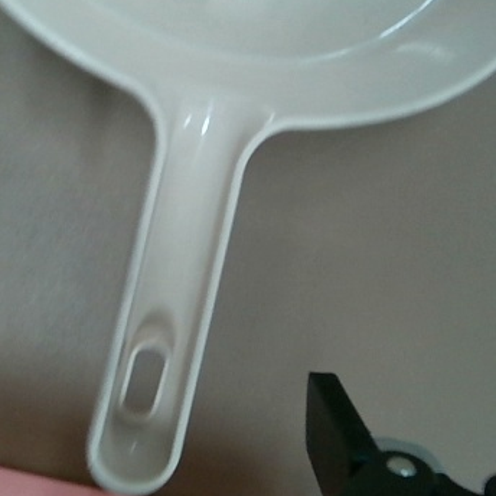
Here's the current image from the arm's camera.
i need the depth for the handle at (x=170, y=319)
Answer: It's 19.0 centimeters away.
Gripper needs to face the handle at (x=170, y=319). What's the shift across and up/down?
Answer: You'd go 0.8 centimeters to the right and 1.7 centimeters up.
